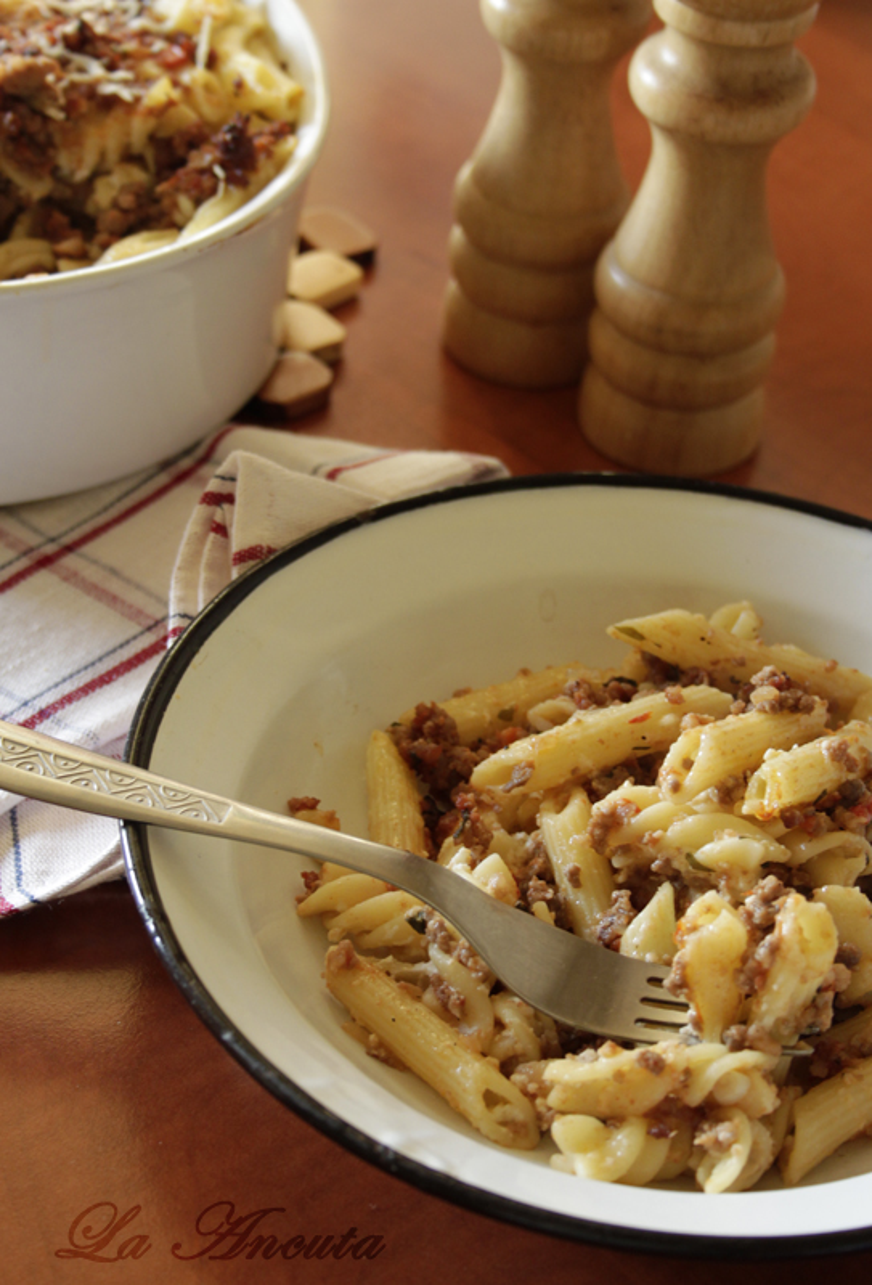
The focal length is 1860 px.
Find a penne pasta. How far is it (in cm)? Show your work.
Pixel: (596, 739)
Edges: (471, 781), (728, 697)
Apparent size = √((728 − 471)² + (781 − 697)²) = 270 px
Real size ≈ 5.0 cm
Distance = focal length × real size ÷ apparent size = 1860 × 5.0 ÷ 270 = 34.4 cm
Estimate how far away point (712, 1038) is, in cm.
29.8
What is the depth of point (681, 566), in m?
0.38
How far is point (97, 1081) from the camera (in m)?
0.31
